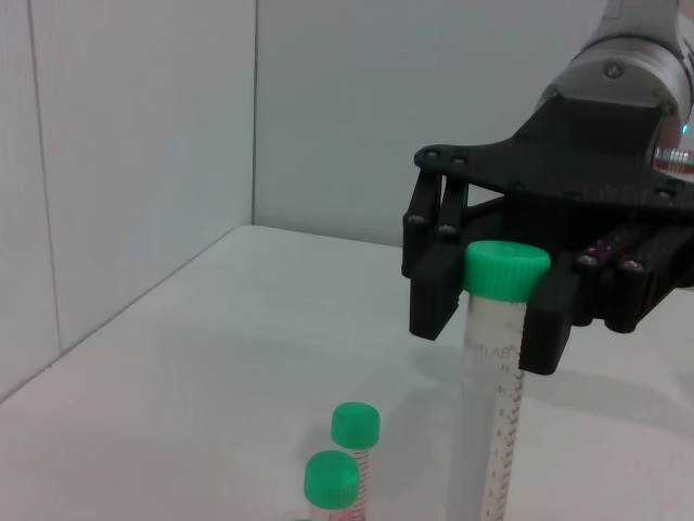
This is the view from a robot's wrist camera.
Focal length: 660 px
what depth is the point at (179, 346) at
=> About 54.5 cm.
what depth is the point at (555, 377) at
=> About 55.1 cm.
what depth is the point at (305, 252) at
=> About 76.7 cm.
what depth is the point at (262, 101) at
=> About 80.1 cm.
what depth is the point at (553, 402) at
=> About 51.5 cm.
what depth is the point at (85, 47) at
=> About 47.8 cm.
